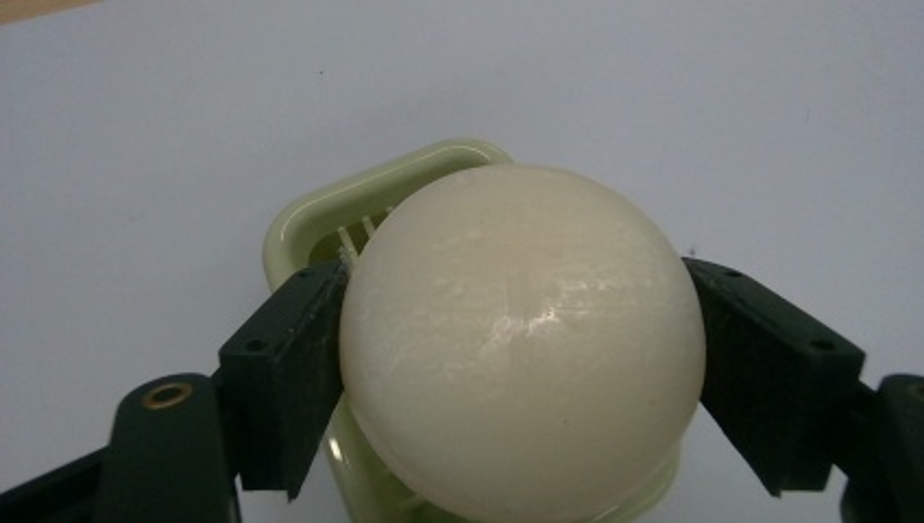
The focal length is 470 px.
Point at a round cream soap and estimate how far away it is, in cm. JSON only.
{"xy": [524, 343], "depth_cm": 7.1}
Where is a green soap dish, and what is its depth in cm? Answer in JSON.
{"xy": [321, 227], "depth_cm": 15.3}
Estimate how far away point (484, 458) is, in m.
0.07
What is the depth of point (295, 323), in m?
0.07
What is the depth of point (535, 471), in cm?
6.9
